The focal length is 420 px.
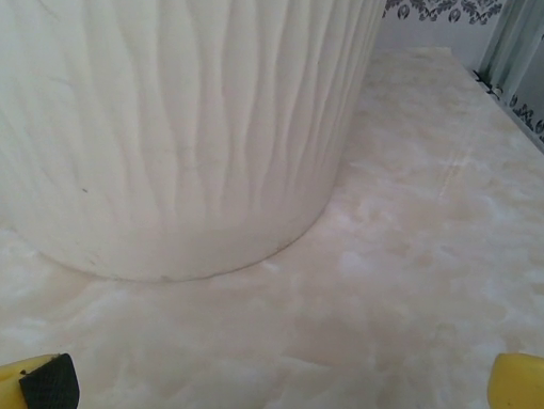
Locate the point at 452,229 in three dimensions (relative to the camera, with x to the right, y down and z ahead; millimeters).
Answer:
(118, 16, 270)

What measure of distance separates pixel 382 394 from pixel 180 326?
100mm

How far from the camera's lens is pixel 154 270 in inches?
8.39

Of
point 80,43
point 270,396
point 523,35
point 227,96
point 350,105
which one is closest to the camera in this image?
point 80,43

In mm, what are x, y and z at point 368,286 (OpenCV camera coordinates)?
(53, 46, 230)

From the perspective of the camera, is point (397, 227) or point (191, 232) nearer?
point (191, 232)

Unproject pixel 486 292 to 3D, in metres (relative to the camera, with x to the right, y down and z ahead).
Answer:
(0.122, 0.050, 0.232)

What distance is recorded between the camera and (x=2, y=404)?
7.0 cm

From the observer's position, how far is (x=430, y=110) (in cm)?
38.7

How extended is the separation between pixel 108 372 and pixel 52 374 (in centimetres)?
11.2

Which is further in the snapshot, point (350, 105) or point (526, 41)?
point (526, 41)

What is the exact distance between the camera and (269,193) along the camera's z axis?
19.7 cm

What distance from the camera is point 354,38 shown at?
0.563 feet

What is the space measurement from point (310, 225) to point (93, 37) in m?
0.164

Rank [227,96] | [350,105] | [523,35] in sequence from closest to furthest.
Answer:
[227,96]
[350,105]
[523,35]

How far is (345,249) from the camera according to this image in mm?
250

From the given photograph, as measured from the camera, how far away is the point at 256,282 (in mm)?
227

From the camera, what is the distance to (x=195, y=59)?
13.7 cm

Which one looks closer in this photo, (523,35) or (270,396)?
(270,396)

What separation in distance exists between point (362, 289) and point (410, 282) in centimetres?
2.9

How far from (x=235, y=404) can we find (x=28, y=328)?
0.105 m

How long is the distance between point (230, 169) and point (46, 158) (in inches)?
2.80

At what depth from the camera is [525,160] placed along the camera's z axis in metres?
0.336
